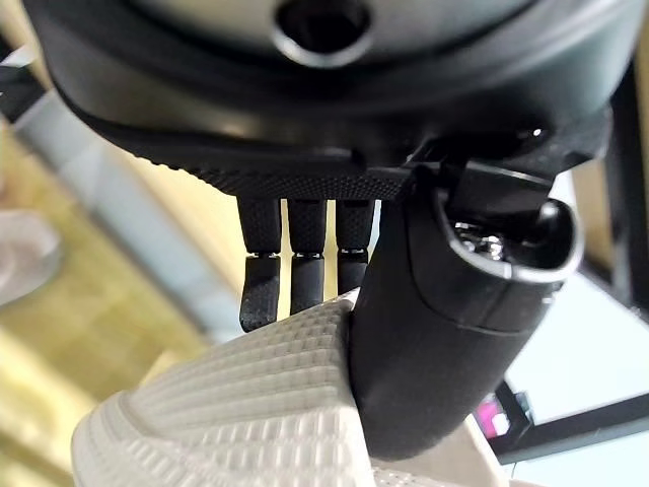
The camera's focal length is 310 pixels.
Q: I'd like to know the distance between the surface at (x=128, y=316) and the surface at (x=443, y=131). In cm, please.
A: 52.4 cm
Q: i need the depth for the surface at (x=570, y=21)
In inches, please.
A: 1.6 in
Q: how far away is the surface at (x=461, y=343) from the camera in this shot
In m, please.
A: 0.057 m
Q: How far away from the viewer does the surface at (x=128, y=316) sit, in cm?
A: 44.7 cm
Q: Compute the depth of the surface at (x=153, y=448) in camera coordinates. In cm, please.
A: 6.6 cm
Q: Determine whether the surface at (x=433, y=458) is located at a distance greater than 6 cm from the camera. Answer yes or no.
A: Yes
